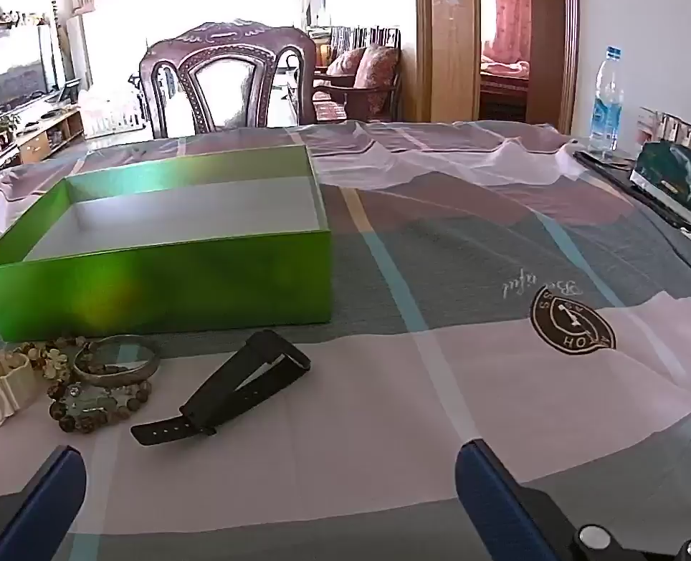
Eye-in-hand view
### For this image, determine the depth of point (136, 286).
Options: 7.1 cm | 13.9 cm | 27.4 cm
27.4 cm

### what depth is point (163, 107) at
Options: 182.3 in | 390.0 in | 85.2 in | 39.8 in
39.8 in

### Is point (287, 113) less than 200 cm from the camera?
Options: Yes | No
Yes

